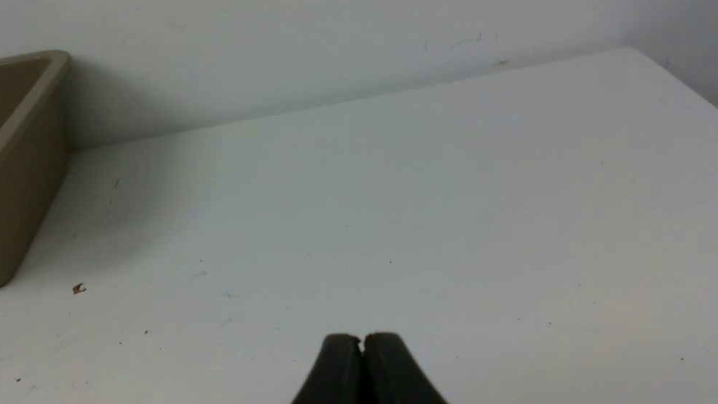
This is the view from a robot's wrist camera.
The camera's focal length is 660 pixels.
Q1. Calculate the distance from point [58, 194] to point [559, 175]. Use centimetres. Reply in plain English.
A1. The distance of point [58, 194] from point [559, 175] is about 38.9 centimeters.

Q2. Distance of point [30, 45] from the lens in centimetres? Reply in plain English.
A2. The camera's distance to point [30, 45] comes out to 52.3 centimeters.

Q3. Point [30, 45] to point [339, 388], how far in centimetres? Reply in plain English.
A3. The distance of point [30, 45] from point [339, 388] is about 52.5 centimeters.

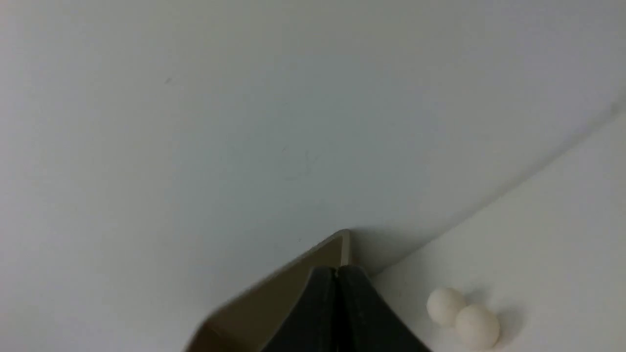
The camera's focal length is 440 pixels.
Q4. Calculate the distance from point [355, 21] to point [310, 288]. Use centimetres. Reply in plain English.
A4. The distance of point [355, 21] from point [310, 288] is about 46.7 centimeters.

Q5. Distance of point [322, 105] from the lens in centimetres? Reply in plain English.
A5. The camera's distance to point [322, 105] comes out to 55.9 centimeters.

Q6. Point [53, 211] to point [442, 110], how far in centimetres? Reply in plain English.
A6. The distance of point [53, 211] from point [442, 110] is about 55.3 centimeters.

